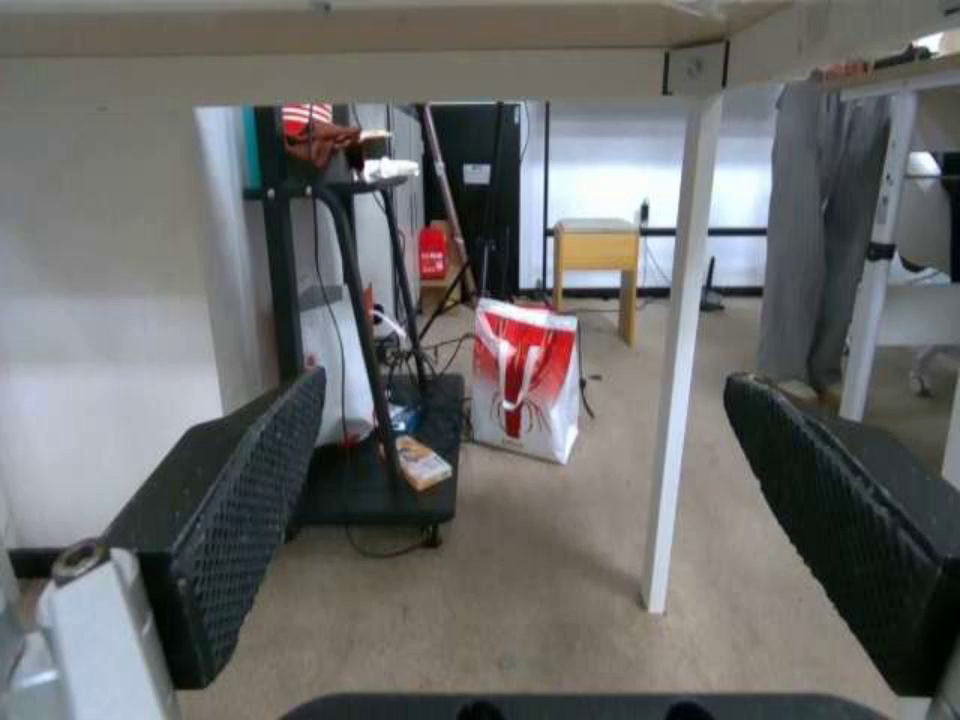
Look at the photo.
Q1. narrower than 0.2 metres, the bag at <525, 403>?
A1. No.

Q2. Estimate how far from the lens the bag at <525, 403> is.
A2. 1.32 metres.

